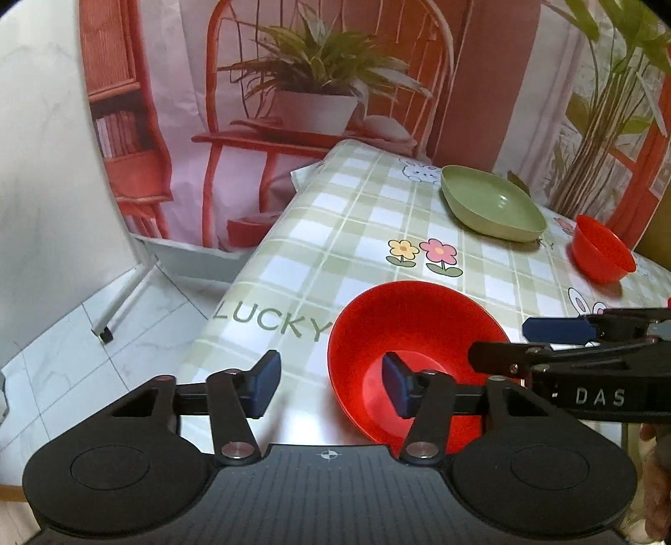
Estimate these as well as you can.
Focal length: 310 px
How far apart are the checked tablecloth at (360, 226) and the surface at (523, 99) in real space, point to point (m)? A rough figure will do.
Roughly 0.34 metres in a straight line.
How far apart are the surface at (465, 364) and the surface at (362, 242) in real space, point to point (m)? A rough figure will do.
Roughly 0.15 metres in a straight line.
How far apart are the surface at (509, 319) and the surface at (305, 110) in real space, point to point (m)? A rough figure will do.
Roughly 0.43 metres in a straight line.
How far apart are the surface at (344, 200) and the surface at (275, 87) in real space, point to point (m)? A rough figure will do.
Roughly 0.26 metres in a straight line.
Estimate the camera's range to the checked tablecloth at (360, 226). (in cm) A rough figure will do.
Roughly 30 centimetres.
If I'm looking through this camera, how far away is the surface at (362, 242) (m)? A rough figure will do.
Roughly 0.29 metres.
